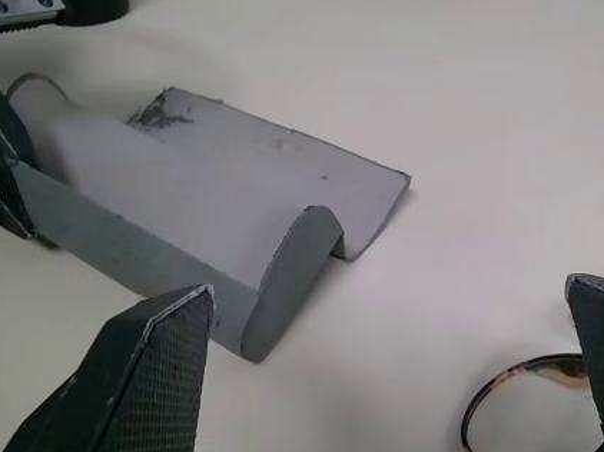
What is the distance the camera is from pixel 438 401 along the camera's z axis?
0.184 m

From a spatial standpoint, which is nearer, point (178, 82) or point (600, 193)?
point (600, 193)

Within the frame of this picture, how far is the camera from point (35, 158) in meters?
0.234

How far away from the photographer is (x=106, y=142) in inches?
9.94

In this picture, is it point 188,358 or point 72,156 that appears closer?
point 188,358

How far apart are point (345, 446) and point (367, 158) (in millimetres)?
149

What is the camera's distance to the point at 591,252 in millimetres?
238

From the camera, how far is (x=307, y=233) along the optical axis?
202 mm

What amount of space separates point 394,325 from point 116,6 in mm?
346

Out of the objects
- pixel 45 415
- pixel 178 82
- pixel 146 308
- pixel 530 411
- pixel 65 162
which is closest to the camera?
pixel 45 415

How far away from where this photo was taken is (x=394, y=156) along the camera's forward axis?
29.4cm

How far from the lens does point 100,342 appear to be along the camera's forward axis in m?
0.073

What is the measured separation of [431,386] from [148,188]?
0.134m

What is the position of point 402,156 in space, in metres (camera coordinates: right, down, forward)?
(0.052, -0.035, 0.294)

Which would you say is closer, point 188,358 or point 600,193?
point 188,358

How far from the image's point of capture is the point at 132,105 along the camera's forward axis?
0.341 meters

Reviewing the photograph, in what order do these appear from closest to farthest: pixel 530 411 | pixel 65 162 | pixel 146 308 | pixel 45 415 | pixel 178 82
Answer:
pixel 45 415 → pixel 146 308 → pixel 530 411 → pixel 65 162 → pixel 178 82

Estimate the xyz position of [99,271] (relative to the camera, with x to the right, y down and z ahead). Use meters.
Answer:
(-0.079, 0.018, 0.226)

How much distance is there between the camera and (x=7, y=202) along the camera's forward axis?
224mm

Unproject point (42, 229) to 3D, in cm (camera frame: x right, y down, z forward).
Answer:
(-10.2, 0.2, 23.1)

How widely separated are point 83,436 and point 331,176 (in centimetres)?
22.1

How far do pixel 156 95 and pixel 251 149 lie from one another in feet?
0.305

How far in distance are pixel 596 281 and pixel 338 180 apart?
0.185 meters
